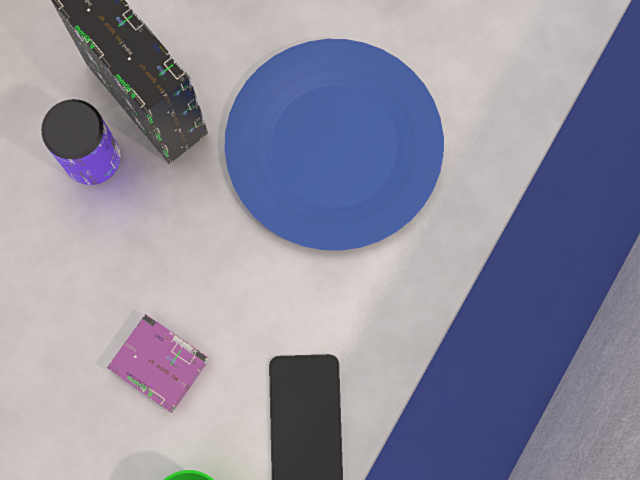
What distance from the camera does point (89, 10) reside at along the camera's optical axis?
4.347ft

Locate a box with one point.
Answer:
(136, 72)

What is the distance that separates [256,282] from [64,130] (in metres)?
0.271

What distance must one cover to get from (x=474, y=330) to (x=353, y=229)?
0.712 metres

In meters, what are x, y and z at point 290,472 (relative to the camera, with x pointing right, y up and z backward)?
(-0.032, -0.252, -1.427)

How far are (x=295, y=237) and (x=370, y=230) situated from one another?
84mm

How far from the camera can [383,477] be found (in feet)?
6.859

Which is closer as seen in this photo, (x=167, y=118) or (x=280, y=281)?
(x=167, y=118)

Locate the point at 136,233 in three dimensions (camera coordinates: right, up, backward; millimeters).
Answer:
(-207, 7, -1489)

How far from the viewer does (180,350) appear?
1434mm

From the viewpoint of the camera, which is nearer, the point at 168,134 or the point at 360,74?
the point at 168,134

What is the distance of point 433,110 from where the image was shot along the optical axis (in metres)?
1.498

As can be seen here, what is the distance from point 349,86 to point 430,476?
809mm

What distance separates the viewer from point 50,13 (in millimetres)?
1541

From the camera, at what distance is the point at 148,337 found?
1.437 metres

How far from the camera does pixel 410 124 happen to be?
150.1 centimetres

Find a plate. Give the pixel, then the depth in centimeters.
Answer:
(334, 144), 150.3 centimeters

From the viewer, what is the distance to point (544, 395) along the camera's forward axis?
2.114m
